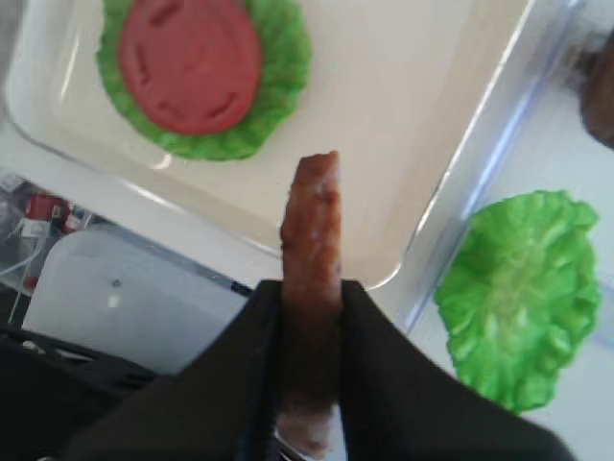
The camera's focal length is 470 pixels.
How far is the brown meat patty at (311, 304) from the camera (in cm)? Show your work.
Actual span ≈ 1.3 cm
Edge pixels: (283, 304), (341, 305)
Apparent span = √((341 − 283)² + (305 − 304)²) = 58 px
Depth = focal length × actual span / apparent span = 470 × 1.3 / 58 = 10.5 cm
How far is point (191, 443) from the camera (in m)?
0.054
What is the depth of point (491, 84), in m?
0.260
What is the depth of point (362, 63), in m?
0.272
